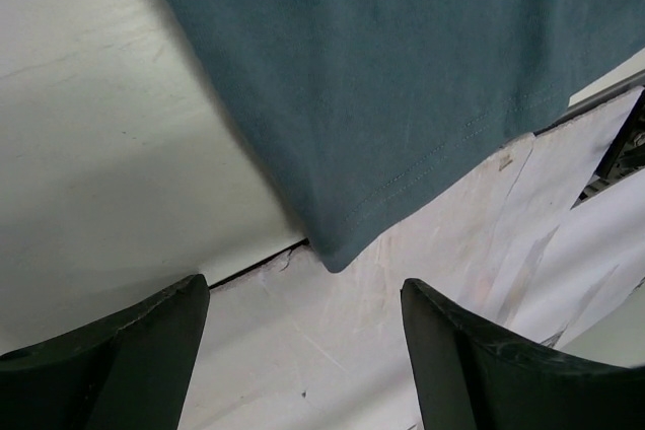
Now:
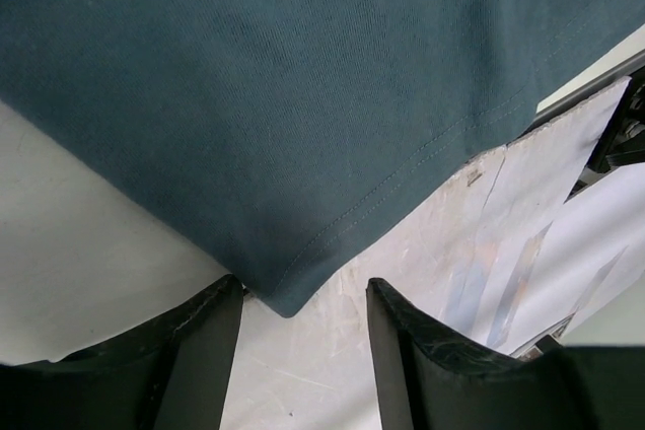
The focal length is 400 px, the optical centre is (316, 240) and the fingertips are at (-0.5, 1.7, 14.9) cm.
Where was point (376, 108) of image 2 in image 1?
[440, 77]
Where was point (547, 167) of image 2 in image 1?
[564, 166]
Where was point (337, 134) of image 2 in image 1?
[404, 96]
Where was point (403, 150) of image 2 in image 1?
[453, 123]
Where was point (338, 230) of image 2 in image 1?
[389, 192]
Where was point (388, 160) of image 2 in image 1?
[440, 131]
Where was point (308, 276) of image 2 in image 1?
[359, 233]
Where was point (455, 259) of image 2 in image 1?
[475, 248]
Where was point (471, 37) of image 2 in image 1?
[526, 21]
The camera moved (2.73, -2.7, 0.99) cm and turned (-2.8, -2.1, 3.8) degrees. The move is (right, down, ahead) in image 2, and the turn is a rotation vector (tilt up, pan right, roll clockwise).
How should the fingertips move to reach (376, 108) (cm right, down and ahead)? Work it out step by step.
Match in image 1: (440, 77)
Lens distortion: small
Without the rotation = (440, 77) rotated by (2.8, 2.1, -3.8) degrees = (447, 43)
Shift in x = 447 − 376 = 71 px
Pixels from centre = 447 − 316 = 131 px
Depth = (focal length × move right − pixels from centre × move ahead) ÷ shift = (400 × 2.73 − 131 × 0.99) ÷ 71 = (1092 − 129.69) ÷ 71 = 962.31 ÷ 71 = 13.6 cm
Right of the camera = (x − centre x) × depth ÷ focal length = (376 − 316) × 13.6 ÷ 400 = 2.0 cm
Down from the camera = (y − centre y) × depth ÷ focal length = (108 − 240) × 13.6 ÷ 400 = -4.5 cm
Offset = (right, down, depth) − fingertips = (2.0, -4.5, 13.6) − (-0.5, 1.7, 14.9) = (2.5, -6.2, -1.3) cm
Between the fingers? no
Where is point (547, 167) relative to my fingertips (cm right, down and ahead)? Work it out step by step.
Match in image 1: (564, 166)
Lens distortion: small
Without the rotation = (564, 166) rotated by (2.8, 2.1, -3.8) degrees = (581, 126)
Shift in y = 126 − 167 = -41 px
Pixels from centre = 126 − 240 = -114 px
Depth = (focal length × move down − pixels from centre × move ahead) ÷ shift = (400 × (-2.7) − (-114) × 0.99) ÷ (-41) = (-1080 − (-112.86)) ÷ (-41) = -967.14 ÷ (-41) = 23.6 cm
Right of the camera ≈ 13.8 cm
Down from the camera ≈ -4.3 cm
Offset = (right, down, depth) − fingertips = (13.8, -4.3, 23.6) − (-0.5, 1.7, 14.9) = (14.3, -6.0, 8.7) cm
Between the fingers? no
